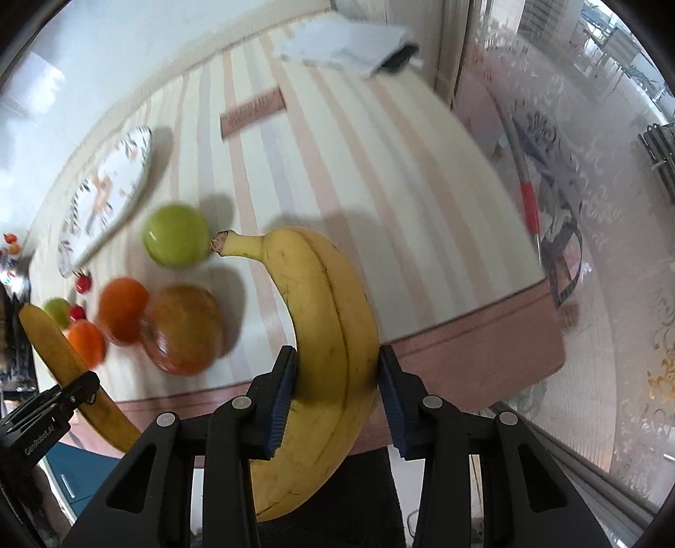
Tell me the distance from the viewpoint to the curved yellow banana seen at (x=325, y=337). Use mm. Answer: 103 millimetres
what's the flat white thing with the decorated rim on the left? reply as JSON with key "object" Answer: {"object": "plate"}
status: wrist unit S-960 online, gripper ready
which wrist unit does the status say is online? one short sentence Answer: The wrist unit online is S-960.
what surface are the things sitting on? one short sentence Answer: They're on a table with a striped cream and pinkish-brown covering.
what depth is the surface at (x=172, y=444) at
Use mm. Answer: 53 millimetres
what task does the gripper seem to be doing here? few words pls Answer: picking up a banana
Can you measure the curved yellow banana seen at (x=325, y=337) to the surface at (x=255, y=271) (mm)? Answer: 108 millimetres
